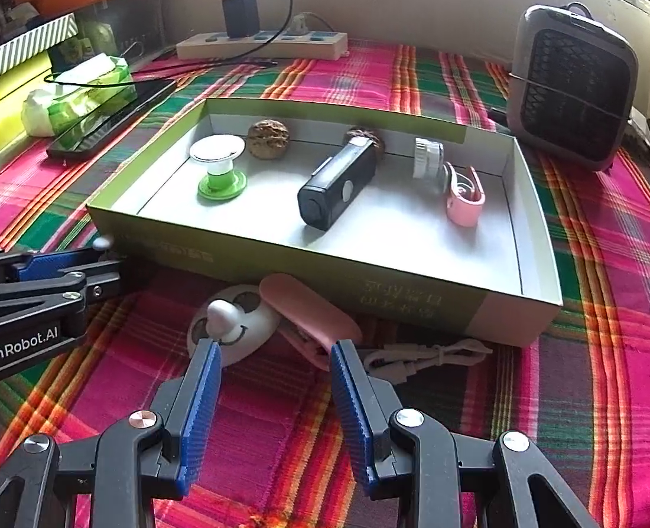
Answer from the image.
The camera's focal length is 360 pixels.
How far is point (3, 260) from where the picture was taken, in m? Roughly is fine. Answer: The camera is 0.13 meters from point (3, 260).
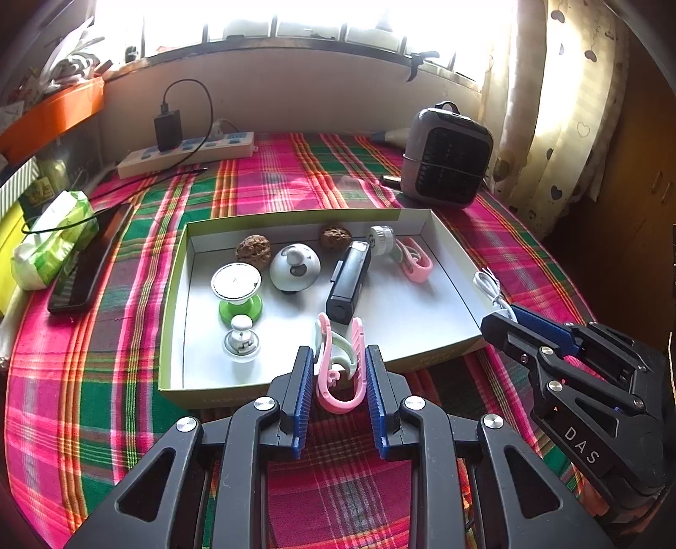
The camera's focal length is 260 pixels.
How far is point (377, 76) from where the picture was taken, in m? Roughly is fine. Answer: The camera is 0.42 meters from point (377, 76).
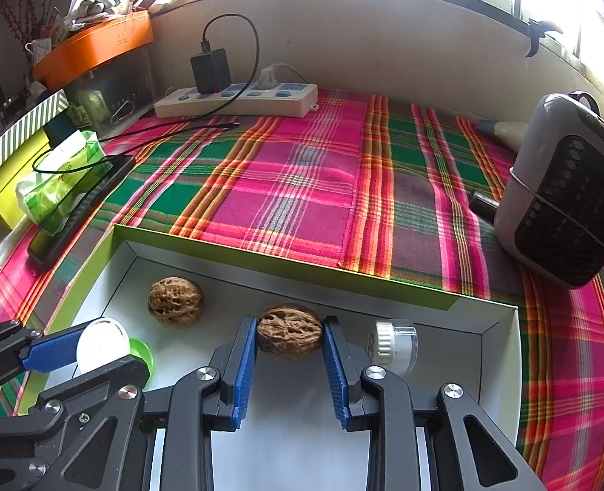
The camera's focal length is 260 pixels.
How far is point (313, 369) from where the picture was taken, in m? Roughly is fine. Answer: The camera is 0.12 meters from point (313, 369).
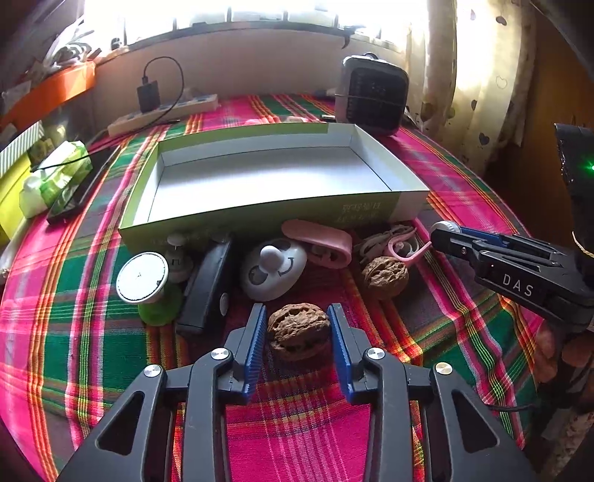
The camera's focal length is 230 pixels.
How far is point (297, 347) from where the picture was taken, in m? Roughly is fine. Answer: The camera is 0.10 meters from point (297, 347).
